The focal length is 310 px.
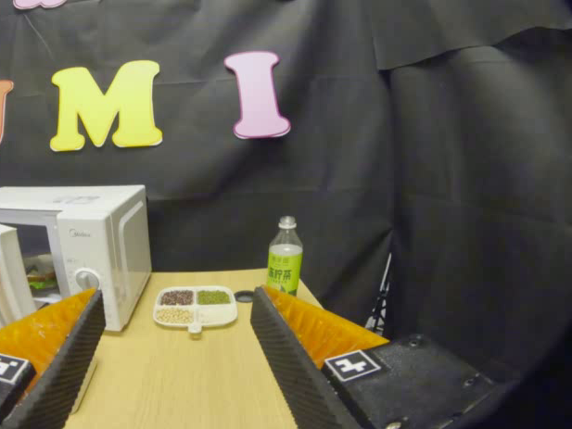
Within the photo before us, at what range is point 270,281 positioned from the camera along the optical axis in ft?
1.784

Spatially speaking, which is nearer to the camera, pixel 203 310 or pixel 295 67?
pixel 203 310

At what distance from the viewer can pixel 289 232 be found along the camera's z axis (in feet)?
1.751

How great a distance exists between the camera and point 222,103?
2.520 feet

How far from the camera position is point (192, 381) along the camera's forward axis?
0.342 metres

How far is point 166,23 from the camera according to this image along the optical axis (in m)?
0.676

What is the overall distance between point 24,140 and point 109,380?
0.806m

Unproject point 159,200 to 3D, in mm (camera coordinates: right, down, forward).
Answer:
(-351, -41, 775)

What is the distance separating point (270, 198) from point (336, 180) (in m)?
0.210

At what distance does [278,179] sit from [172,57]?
1.686 ft

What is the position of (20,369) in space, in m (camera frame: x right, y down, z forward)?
(-0.067, 0.058, 0.049)

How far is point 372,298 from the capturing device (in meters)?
1.014

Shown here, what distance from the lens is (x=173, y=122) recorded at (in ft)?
2.442

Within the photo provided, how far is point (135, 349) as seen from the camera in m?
0.390

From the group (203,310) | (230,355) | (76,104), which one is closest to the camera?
(230,355)

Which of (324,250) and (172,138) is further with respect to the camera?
(324,250)

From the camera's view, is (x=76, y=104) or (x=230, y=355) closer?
(x=230, y=355)

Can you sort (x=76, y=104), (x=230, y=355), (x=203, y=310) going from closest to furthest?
(x=230, y=355) → (x=203, y=310) → (x=76, y=104)

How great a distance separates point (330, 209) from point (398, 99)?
16.93 inches

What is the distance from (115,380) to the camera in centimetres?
30.7

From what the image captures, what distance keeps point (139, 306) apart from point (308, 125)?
0.694 meters

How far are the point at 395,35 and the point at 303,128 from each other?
0.466 m

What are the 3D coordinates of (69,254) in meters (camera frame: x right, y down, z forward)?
(-0.313, 0.080, 0.352)
